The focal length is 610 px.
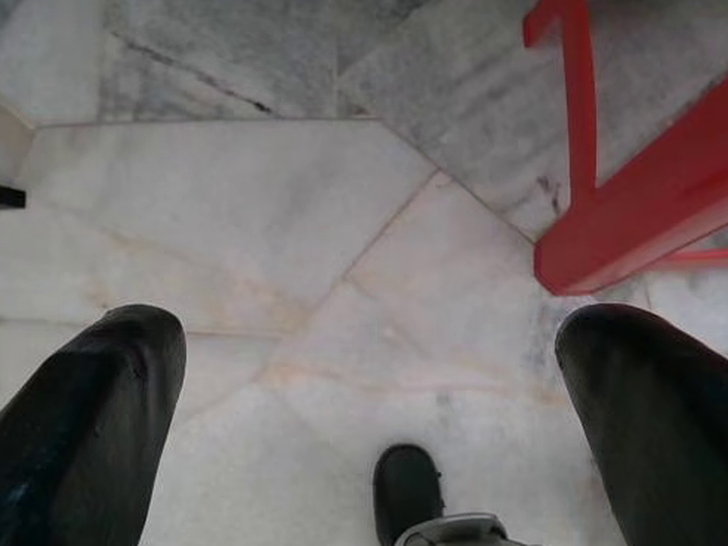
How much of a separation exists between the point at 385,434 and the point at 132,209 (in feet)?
1.255

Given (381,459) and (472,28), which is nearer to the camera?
(381,459)

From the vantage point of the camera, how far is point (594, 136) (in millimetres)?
559

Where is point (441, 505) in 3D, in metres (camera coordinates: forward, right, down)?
(0.602, 0.078, 0.235)

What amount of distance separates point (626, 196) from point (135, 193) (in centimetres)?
51.3

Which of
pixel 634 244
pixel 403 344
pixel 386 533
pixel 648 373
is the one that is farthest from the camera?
pixel 403 344

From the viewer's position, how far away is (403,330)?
25.78 inches

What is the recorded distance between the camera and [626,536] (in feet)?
0.281

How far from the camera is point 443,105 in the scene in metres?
0.693

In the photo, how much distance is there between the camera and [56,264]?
67.6cm

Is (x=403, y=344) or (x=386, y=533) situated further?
(x=403, y=344)

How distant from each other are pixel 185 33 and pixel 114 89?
10.8 centimetres

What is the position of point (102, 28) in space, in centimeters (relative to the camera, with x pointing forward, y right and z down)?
(72.0, -31.6, -29.5)

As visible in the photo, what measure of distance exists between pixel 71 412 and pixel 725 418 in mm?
72

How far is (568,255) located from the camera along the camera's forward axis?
23.15 inches

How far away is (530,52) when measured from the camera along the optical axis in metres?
0.701

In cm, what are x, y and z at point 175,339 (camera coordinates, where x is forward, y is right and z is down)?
(9.7, -3.1, 1.1)

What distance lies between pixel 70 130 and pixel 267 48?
253mm

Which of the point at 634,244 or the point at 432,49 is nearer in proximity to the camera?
the point at 634,244

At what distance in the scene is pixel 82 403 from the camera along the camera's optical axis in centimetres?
6.5

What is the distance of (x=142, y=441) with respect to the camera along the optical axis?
8.0 centimetres

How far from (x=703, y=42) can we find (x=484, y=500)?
0.561 metres

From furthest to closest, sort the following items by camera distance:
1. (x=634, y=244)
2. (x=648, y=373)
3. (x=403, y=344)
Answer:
(x=403, y=344)
(x=634, y=244)
(x=648, y=373)
